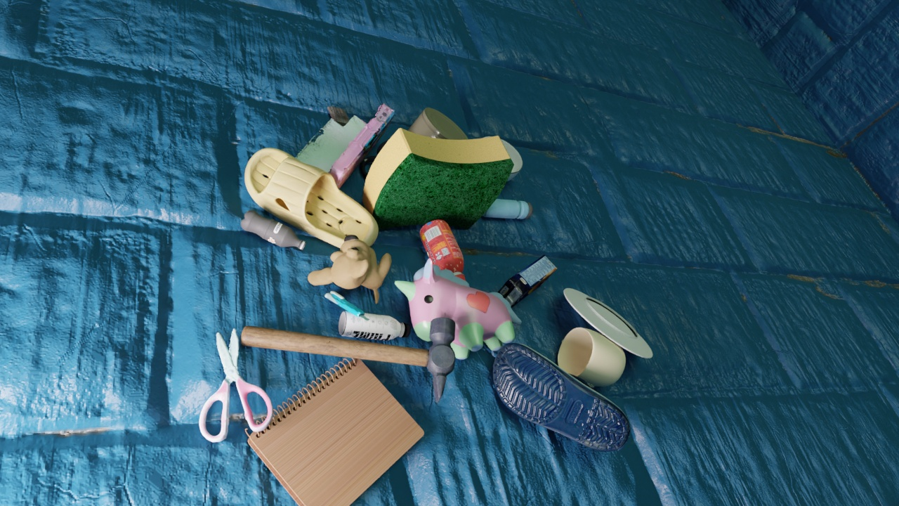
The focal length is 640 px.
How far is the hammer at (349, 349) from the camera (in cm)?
97.6
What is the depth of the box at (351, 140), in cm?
124.5
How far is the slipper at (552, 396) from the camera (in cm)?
109.7
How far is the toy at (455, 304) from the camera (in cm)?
112.1
